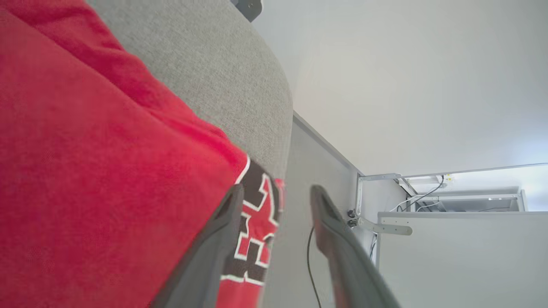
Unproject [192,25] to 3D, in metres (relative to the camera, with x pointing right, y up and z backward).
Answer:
(-0.080, 0.127, -0.207)

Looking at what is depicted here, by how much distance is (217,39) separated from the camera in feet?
0.745

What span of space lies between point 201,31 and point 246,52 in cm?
5.8

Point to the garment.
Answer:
(107, 171)

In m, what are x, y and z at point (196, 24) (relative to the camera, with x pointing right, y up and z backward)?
(-0.077, 0.130, -0.210)

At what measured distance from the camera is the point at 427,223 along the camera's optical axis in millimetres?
814

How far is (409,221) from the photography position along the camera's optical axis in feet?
2.836

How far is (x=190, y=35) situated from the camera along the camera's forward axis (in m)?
0.203

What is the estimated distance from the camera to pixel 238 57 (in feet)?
0.801

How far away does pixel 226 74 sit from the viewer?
0.227m

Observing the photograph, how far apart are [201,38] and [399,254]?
3.295 ft

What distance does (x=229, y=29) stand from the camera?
24.3 cm

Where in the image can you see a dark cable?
(308, 257)

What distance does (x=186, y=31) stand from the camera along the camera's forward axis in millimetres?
201
